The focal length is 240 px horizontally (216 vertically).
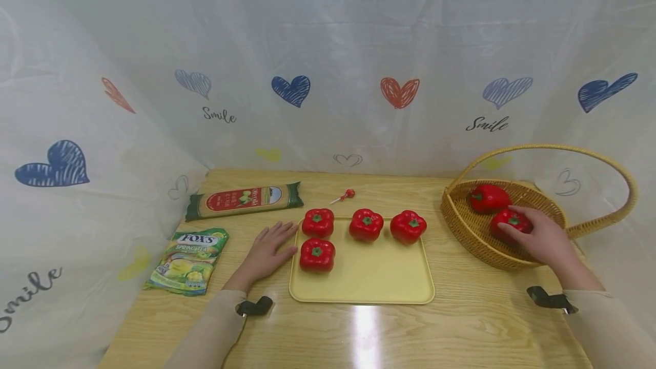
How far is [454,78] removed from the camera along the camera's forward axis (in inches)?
16.90

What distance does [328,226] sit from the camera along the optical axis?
52.2cm

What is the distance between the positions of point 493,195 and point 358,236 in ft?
1.193

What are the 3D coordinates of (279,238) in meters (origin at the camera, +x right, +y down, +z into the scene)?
(-0.117, 0.137, 0.550)

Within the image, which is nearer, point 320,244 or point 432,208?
point 320,244

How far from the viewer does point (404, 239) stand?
1.756 ft

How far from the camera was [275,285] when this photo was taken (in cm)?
51.3

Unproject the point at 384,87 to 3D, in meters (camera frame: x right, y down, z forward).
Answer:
(0.104, -0.208, 0.458)

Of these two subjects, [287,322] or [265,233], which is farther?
[265,233]

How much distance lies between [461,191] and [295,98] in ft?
1.603

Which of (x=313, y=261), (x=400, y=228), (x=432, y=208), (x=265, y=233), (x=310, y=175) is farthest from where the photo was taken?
(x=310, y=175)

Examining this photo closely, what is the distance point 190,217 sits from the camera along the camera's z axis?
2.015 feet

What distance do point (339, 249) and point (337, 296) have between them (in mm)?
113

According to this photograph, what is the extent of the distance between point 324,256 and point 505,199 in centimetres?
50.2

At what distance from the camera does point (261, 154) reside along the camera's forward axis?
2.241ft

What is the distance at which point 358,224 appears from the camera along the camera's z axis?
20.66 inches

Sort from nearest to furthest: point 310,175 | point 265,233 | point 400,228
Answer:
point 400,228
point 265,233
point 310,175

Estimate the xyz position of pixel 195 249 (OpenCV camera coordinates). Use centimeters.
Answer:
(-30.4, 16.2, 53.5)

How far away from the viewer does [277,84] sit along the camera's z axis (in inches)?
18.42

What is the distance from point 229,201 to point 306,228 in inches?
9.90

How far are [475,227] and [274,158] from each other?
581 mm

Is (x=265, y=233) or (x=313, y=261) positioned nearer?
(x=313, y=261)

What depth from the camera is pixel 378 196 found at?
0.685 m
